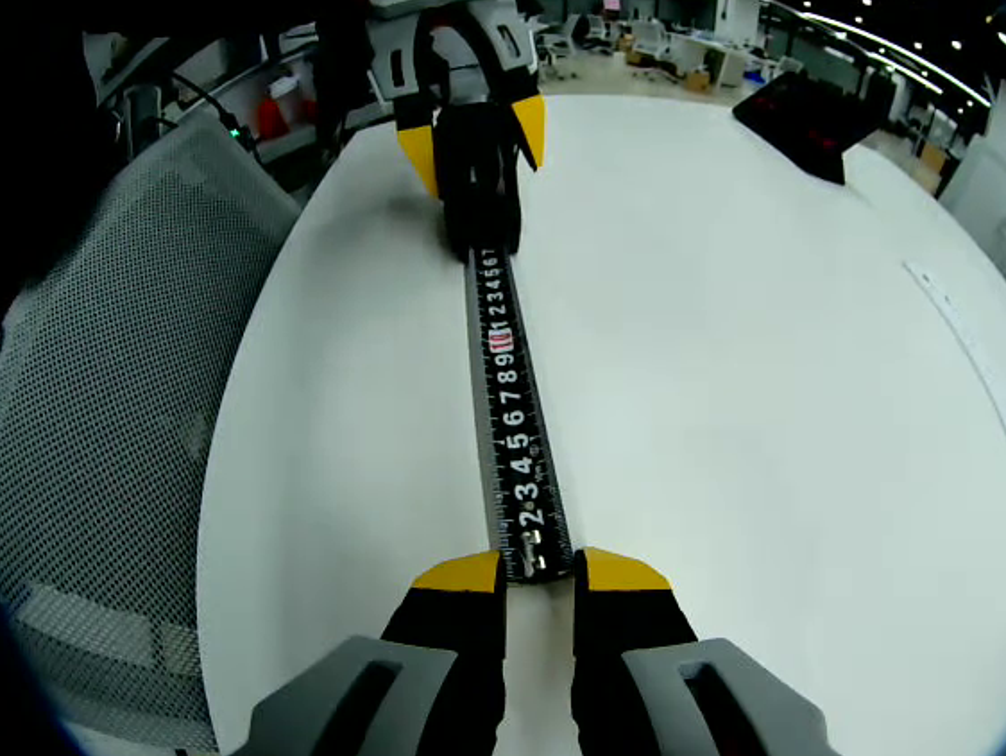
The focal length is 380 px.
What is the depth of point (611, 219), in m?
0.243
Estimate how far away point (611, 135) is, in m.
0.344
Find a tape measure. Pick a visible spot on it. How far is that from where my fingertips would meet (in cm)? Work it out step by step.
Where the fingertips would meet: at (552, 536), depth ≈ 12.5 cm
Tape measure: at (520, 473), depth ≈ 13.5 cm
Forward = object depth − fingertip depth = 13.5 − 12.5 = 1.0 cm
Right of the fingertips ≈ -1.2 cm
Down from the fingertips ≈ -2.1 cm
Straight-line distance = √(forward² + right² + down²) = √(1.0² + (-1.2)² + (-2.1)²) = 2.6 cm
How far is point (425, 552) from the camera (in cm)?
12.6
